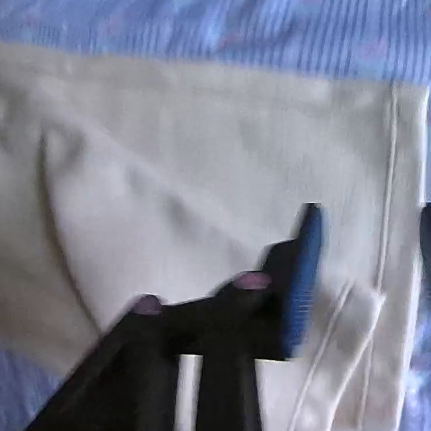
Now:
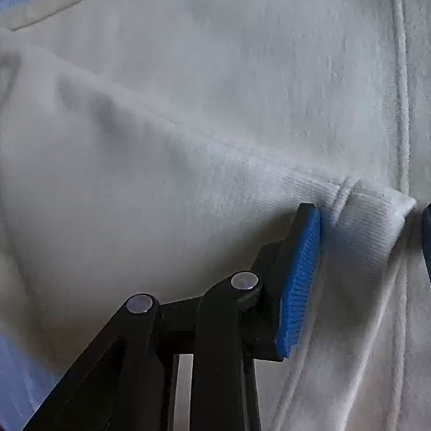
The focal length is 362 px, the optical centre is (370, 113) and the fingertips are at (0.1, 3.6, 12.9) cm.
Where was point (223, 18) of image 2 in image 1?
[272, 156]
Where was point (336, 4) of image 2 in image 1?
[350, 165]
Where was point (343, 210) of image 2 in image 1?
[344, 297]
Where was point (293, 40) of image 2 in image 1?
[320, 184]
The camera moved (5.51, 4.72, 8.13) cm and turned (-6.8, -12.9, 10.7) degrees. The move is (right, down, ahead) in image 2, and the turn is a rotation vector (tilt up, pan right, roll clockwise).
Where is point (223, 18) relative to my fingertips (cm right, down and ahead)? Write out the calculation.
In image 1: (272, 156)
Lens distortion: large, but it has little effect on this depth
Without the rotation = (272, 156) rotated by (6.8, 12.9, -10.7) degrees = (361, 121)
Shift in x = 361 - 223 = 138 px
Pixels from centre = 361 - 370 = -9 px
Depth = (focal length · move right - pixels from centre · move ahead) / shift = (362 · 5.51 - (-9) · 8.13) / 138 = (1994.62 - (-73.17)) / 138 = 2067.79 / 138 = 15.0 cm
Right of the camera ≈ -6.6 cm
Down from the camera ≈ -4.3 cm
From the fingertips = (right, down, depth) - fingertips = (-6.6, -4.3, 15.0) - (0.1, 3.6, 12.9) = (-6.7, -7.9, 2.1) cm
Between the fingers? no
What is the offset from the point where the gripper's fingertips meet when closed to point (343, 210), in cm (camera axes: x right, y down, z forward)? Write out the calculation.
In image 1: (344, 297)
Lens distortion: large, but it has little effect on this depth
Without the rotation = (344, 297) rotated by (6.8, 12.9, -10.7) degrees = (455, 243)
Shift in x = 455 - 343 = 112 px
Pixels from centre = 455 - 370 = 85 px
Depth = (focal length · move right - pixels from centre · move ahead) / shift = (362 · 5.51 - 85 · 8.13) / 112 = (1994.62 - 691.05) / 112 = 1303.57 / 112 = 11.6 cm
Right of the camera = (x - centre x) · depth / focal length = (343 - 370) · 11.6 / 362 = -0.9 cm
Down from the camera = (y - centre y) · depth / focal length = (210 - 113) · 11.6 / 362 = 3.1 cm
From the fingertips = (right, down, depth) - fingertips = (-0.9, 3.1, 11.6) - (0.1, 3.6, 12.9) = (-1.0, -0.5, -1.3) cm
Between the fingers? yes
